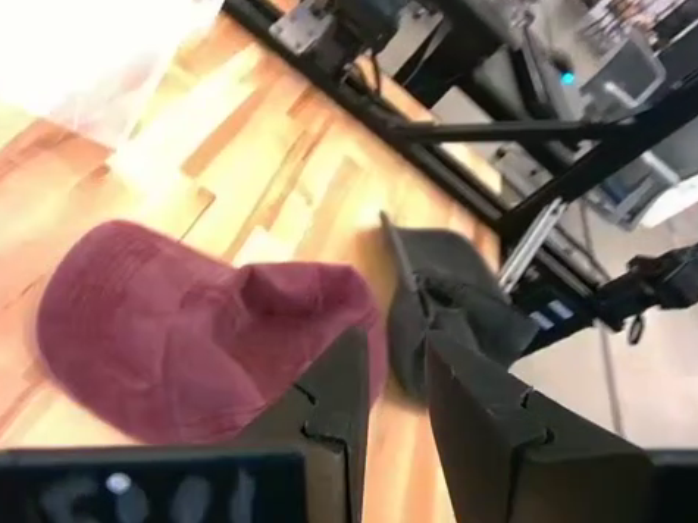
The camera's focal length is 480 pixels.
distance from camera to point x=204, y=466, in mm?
36 millimetres

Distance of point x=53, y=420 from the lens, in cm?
28.9 centimetres

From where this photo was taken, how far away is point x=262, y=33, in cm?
63.2 centimetres

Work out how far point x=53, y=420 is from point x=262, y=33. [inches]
20.8 inches

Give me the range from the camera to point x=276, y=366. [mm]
362 millimetres

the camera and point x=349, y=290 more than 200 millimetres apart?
yes

